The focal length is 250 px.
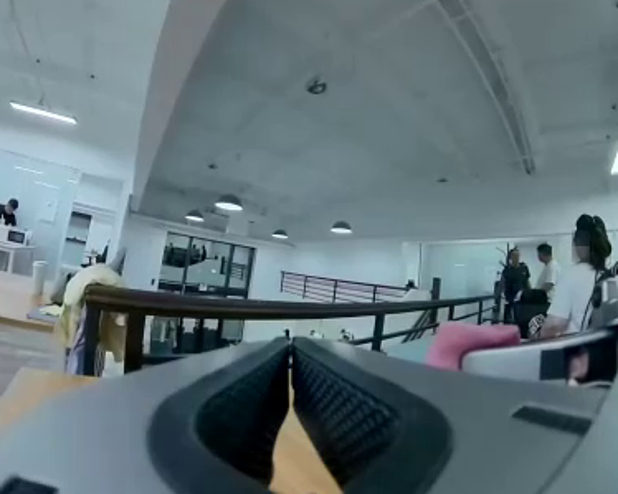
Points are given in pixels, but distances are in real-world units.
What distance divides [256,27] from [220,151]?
277.9 centimetres

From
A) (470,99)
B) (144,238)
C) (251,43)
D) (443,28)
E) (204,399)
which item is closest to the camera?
(204,399)

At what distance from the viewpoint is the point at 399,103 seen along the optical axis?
2904mm

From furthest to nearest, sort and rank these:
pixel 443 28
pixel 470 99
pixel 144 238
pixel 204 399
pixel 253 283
pixel 253 283
pixel 144 238
pixel 470 99
pixel 443 28
pixel 204 399

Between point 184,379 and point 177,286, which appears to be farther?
point 177,286

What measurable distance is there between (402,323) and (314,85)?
4.214 m

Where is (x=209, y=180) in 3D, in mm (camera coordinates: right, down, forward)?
(-2325, -1520, 5355)

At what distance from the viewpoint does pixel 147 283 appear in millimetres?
5495

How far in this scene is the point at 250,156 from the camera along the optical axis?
4518 millimetres

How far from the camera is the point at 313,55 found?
2.265 m

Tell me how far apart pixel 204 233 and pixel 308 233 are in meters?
2.826

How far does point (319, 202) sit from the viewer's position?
6327 millimetres

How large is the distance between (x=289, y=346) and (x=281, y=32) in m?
2.908

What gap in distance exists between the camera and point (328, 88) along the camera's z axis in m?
2.757

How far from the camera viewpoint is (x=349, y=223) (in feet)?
20.069

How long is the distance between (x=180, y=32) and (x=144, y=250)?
19.341 ft

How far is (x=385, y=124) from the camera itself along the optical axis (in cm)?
337.1

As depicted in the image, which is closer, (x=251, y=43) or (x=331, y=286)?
(x=251, y=43)

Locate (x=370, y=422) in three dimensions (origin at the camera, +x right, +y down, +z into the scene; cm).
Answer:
(1.9, 5.4, 6.9)

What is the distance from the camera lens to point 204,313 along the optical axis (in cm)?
87.9

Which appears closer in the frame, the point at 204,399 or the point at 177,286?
the point at 204,399

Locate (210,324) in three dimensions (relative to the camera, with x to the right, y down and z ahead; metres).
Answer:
(-2.894, 2.391, 7.059)

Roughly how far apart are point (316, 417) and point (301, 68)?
10.491 ft
